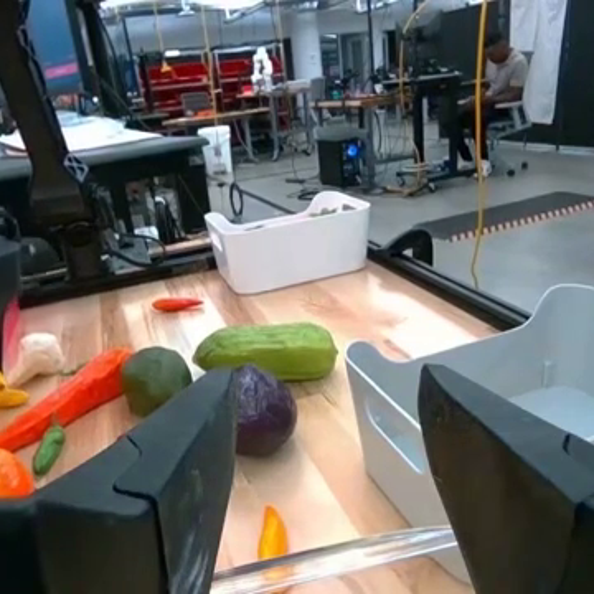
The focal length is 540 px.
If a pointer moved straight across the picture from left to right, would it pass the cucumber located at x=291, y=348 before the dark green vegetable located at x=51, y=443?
No
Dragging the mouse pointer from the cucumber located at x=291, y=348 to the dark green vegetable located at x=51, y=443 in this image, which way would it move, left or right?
Left
